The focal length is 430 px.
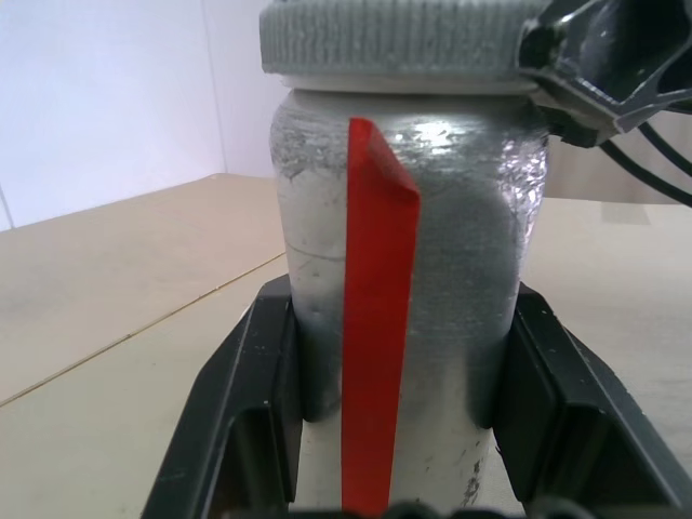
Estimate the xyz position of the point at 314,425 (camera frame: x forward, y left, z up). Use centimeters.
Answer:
(7.9, 0.6, -3.1)

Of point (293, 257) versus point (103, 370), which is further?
point (103, 370)

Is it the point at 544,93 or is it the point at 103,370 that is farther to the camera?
the point at 103,370

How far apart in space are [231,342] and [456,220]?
40 mm

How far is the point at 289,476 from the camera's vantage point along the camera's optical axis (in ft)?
0.212

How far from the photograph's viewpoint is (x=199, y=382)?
64mm

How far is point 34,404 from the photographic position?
0.227m

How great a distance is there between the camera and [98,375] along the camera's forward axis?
0.251 meters

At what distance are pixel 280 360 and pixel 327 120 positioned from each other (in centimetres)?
3.6

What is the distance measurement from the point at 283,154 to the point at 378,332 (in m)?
0.030

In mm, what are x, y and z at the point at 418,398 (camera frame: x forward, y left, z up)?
(69, -12, -22)

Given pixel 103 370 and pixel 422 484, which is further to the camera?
pixel 103 370

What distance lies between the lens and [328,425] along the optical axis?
7.7 cm

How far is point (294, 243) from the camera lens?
0.223 feet

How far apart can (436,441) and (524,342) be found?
23mm

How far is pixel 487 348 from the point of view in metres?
0.069

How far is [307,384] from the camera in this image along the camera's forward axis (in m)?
0.077
